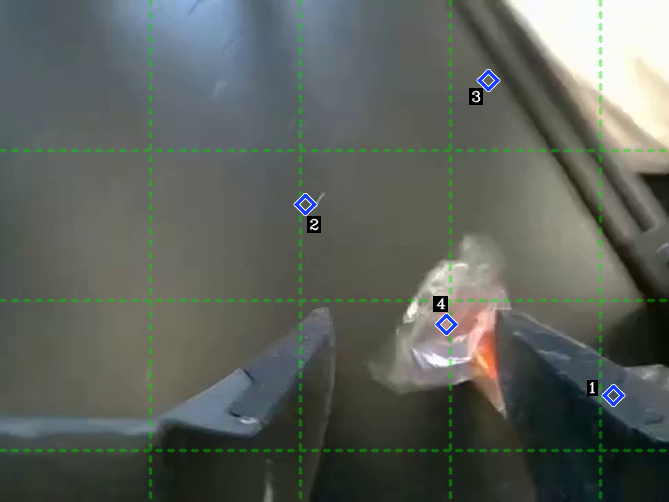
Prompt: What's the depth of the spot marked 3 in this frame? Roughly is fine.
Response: 151 mm

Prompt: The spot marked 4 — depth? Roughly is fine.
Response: 113 mm

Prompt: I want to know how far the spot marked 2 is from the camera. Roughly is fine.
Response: 126 mm

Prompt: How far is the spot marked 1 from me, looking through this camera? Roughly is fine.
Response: 61 mm

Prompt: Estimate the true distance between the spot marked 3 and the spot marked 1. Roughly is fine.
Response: 120 mm

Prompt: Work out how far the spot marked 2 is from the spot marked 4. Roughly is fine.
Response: 50 mm

